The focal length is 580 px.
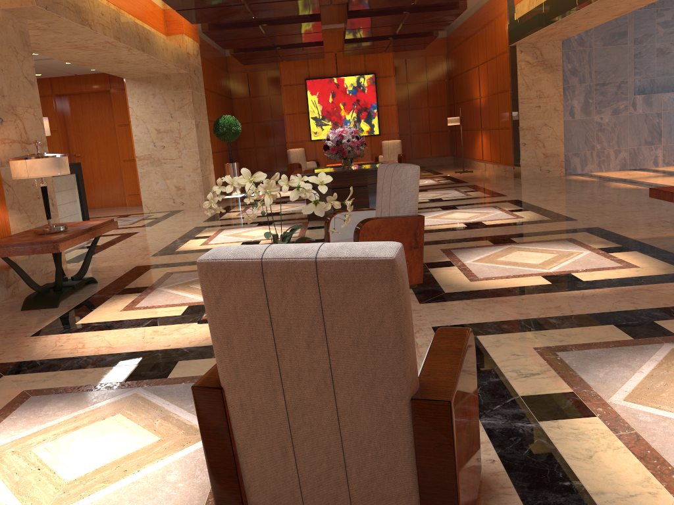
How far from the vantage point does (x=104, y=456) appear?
2420mm

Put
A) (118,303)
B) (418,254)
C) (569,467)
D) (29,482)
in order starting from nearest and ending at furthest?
(569,467) → (29,482) → (418,254) → (118,303)

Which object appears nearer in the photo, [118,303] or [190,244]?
[118,303]

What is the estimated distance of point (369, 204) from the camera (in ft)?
27.7

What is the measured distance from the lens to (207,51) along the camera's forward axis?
50.7 feet

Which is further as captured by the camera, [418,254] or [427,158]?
[427,158]

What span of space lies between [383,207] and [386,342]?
11.2ft

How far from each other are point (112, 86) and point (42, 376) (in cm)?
1105

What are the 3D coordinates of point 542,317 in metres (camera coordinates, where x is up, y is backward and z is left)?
(-0.55, -3.64, -1.28)

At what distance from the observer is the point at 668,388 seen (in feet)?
8.50

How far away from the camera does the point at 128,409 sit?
2842mm

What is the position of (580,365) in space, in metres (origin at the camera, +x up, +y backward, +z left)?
(-0.68, -2.91, -1.21)

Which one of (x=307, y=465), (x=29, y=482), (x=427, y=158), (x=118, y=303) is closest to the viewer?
(x=307, y=465)

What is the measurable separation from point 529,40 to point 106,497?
11.3 m

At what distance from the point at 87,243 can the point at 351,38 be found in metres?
7.78

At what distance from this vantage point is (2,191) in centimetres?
543

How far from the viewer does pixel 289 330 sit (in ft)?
4.89

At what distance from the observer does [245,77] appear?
729 inches

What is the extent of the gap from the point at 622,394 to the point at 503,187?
8825 millimetres

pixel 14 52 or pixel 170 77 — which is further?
pixel 170 77

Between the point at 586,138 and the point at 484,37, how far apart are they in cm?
358

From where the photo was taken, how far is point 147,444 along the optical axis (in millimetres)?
2492

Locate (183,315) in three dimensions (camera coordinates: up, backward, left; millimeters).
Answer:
(-646, -4375, 1153)
